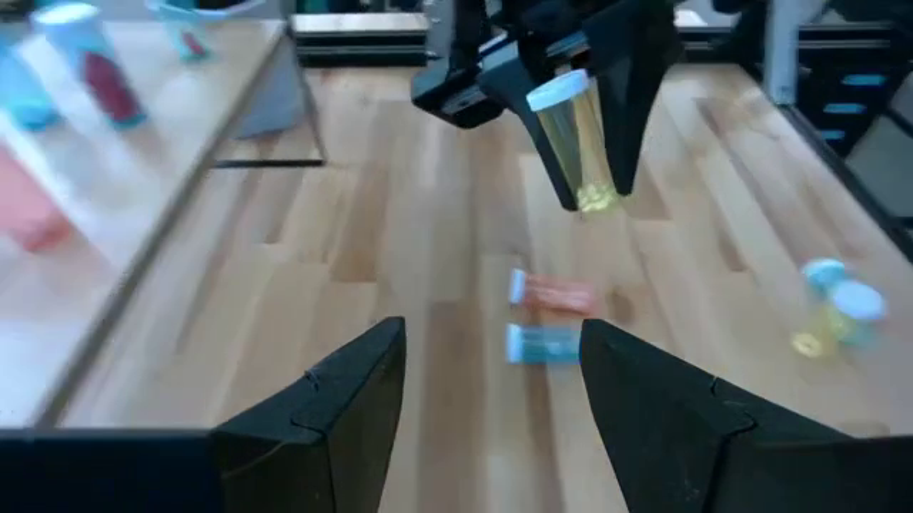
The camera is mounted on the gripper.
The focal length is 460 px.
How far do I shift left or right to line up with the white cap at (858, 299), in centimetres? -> 23.9 cm right.
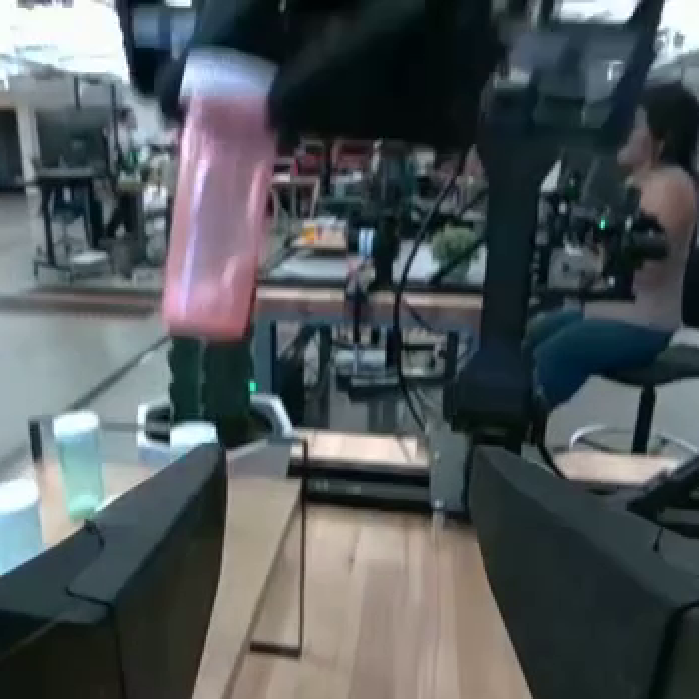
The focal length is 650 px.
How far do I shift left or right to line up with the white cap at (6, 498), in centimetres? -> 14.9 cm left.
